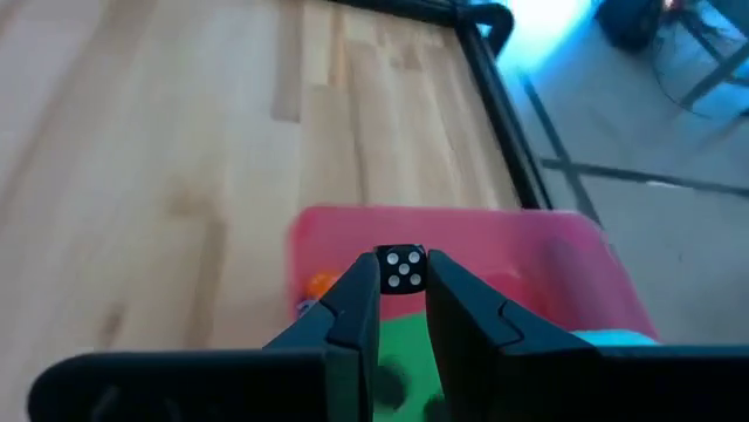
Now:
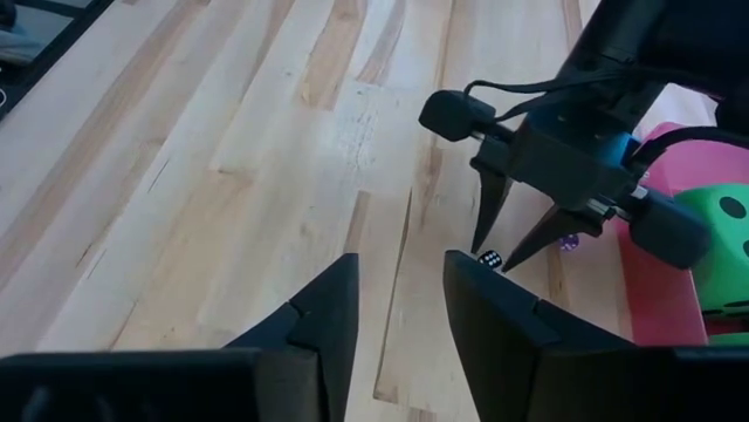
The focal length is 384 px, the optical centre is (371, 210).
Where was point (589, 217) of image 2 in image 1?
moved
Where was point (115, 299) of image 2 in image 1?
out of view
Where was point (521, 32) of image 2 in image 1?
[210, 60]
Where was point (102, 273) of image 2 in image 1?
out of view
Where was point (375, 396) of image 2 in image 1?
out of view
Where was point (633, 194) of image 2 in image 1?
moved
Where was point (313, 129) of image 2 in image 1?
out of view
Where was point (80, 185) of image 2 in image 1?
out of view
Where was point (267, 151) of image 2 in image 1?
out of view
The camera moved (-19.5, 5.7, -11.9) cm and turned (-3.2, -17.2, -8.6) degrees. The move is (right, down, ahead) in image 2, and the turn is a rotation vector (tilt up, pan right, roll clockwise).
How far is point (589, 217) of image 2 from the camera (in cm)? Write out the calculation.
Match in image 1: it moved, so can't triangulate
Estimated depth ≈ 23.9 cm
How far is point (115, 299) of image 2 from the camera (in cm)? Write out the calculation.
Match in image 1: out of view, so can't triangulate
Estimated depth ≈ 26.4 cm
